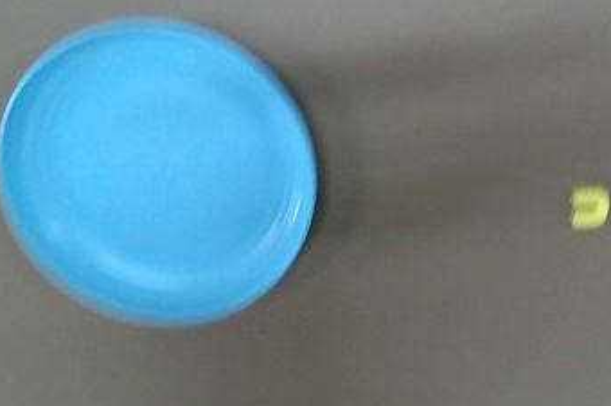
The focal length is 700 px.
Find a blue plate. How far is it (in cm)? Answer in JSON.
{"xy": [155, 166], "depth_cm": 45.3}
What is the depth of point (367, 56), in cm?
44.0
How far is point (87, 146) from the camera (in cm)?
44.8
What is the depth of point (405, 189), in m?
0.467
